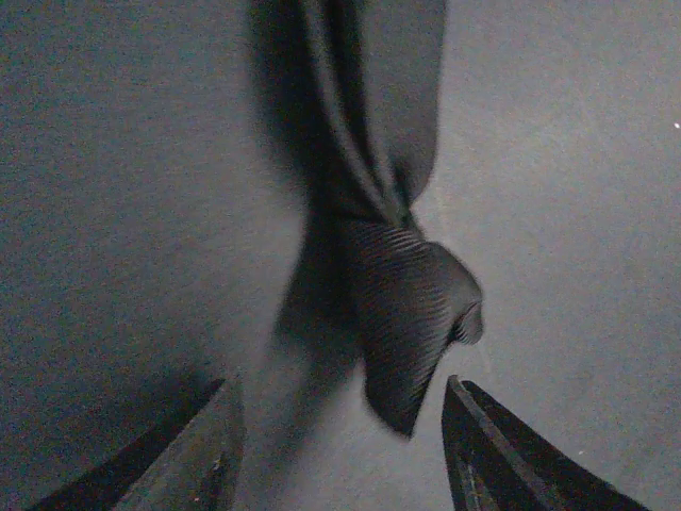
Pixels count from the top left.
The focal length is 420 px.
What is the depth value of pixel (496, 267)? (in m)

about 0.134 m

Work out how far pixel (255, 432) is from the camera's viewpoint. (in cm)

about 10.6 cm

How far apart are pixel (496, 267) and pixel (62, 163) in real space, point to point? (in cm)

about 12.1 cm

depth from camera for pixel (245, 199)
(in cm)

about 10.3 cm

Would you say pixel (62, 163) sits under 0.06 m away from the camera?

no

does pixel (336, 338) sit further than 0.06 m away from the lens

yes

